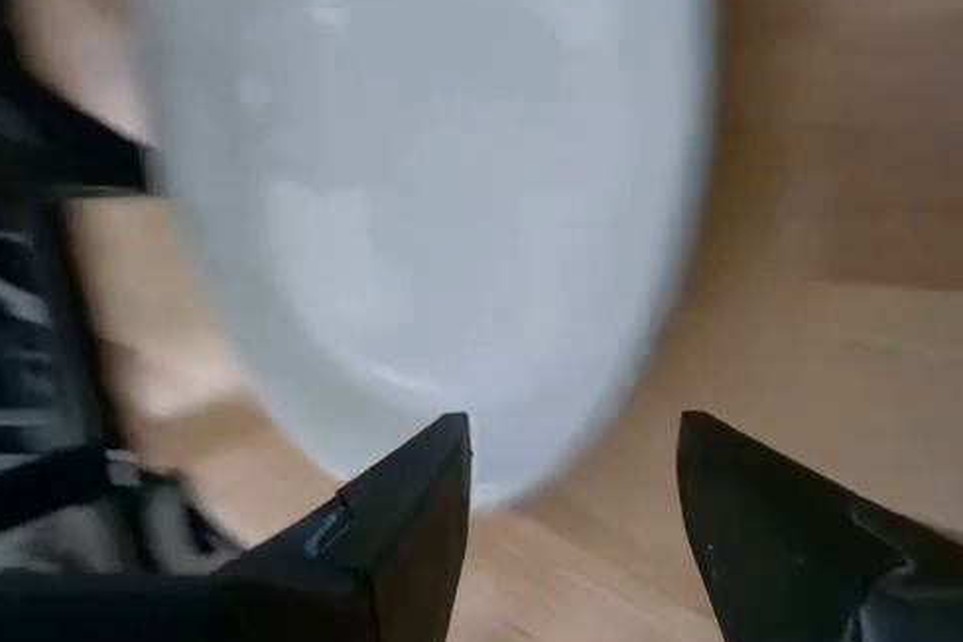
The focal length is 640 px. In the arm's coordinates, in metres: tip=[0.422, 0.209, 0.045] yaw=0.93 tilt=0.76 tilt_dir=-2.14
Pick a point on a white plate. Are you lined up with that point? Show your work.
White plate: at (434, 130)
Spot straight below the gripper: (719, 353)
Error right in the picture ≈ -0.092 m
Error up in the picture ≈ 0.041 m
Picture right, in the arm's axes = (cos(yaw), sin(yaw)) = (cos(0.93), sin(0.93)) = (0.598, 0.802)
Picture up, in the arm's axes = (-sin(yaw), cos(yaw)) = (-0.802, 0.598)
Move = error right × picture right + error up × picture up = -0.092 × (0.598, 0.802) + 0.041 × (-0.802, 0.598) = (-0.088, -0.049) m
New position = tip + move = (0.422, 0.209) + (-0.088, -0.049) = (0.334, 0.160) m
Length of the move = √((-0.088)² + (-0.049)²) = 0.101 m
Lined up (within 0.02 m)? 0.101 ≥ 0.02, so no
